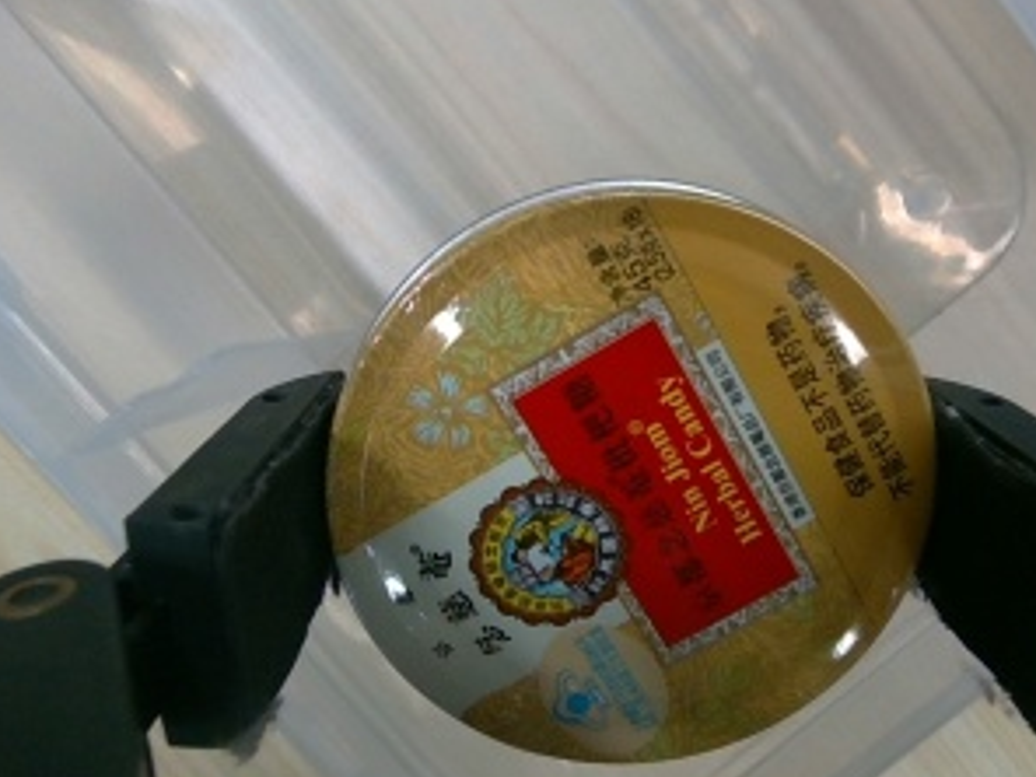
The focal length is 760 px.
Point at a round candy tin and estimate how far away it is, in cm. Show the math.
Location: (631, 446)
Endpoints: (366, 344), (892, 607)
Apparent size = sqrt((892 - 366)**2 + (607 - 344)**2) = 588 px
Physical size ~ 6.0 cm
Depth = focal length * physical size / apparent size = 760 * 6.0 / 588 = 7.8 cm
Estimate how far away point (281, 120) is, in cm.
19.0
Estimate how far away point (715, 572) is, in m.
0.076
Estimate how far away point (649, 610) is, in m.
0.077
